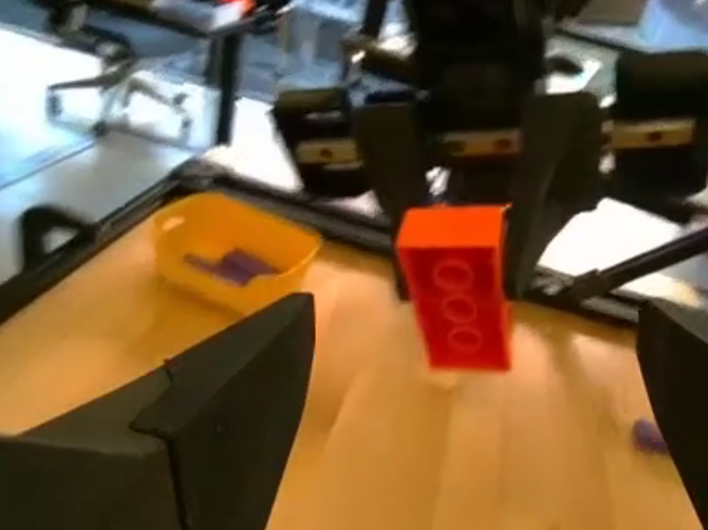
Q: how far forward along the approach axis is the block relative to the finger tips
A: about 0.088 m
